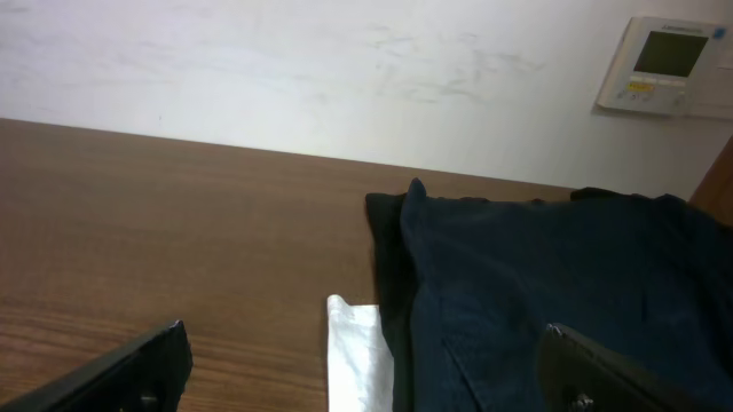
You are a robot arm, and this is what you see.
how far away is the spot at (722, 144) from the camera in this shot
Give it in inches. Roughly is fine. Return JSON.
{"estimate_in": 23}
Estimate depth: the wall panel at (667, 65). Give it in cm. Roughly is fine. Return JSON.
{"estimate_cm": 52}
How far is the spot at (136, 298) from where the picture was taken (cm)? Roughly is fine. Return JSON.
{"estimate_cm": 32}
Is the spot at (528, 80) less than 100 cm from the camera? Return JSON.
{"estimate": true}
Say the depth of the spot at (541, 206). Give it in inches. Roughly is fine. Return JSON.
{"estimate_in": 19}
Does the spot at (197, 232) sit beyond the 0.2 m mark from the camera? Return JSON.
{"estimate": true}
